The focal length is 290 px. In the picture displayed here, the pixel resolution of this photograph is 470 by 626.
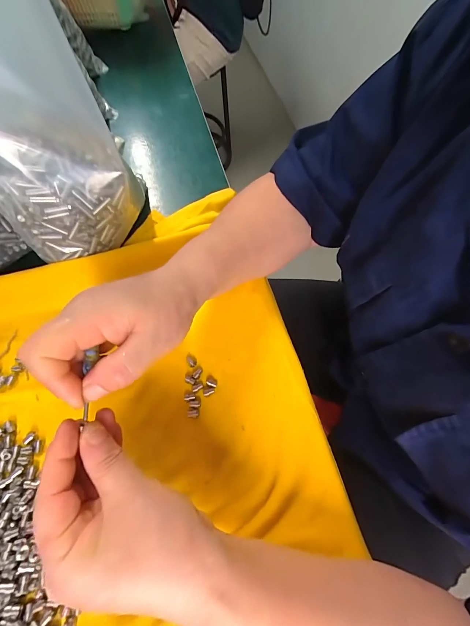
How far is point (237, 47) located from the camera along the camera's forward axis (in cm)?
99.4

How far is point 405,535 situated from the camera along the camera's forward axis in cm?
37.5

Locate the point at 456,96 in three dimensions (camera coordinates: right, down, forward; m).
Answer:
(0.127, -0.124, 0.164)

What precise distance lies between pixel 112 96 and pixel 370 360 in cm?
50.4

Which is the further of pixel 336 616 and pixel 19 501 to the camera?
pixel 19 501

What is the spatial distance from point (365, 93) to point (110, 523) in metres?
0.34

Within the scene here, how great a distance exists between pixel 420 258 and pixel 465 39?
0.395 ft

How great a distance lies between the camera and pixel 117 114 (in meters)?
0.42

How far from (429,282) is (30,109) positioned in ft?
1.03

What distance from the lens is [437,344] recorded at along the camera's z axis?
0.21 meters

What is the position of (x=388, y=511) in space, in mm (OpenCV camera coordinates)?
(210, 271, 390)

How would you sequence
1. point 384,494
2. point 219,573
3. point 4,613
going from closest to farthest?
point 219,573
point 4,613
point 384,494

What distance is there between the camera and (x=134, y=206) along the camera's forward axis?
316 millimetres

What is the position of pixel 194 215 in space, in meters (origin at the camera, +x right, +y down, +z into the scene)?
(-0.048, -0.117, 0.344)

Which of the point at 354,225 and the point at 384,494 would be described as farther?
the point at 384,494

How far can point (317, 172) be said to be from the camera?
0.26m

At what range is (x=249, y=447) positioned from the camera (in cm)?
24.6

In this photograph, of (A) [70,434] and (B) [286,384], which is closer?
(A) [70,434]

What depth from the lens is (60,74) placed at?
0.19 meters

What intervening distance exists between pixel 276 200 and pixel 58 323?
216 millimetres

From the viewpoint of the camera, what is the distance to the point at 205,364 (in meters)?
0.27

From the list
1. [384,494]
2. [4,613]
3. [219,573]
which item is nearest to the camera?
[219,573]
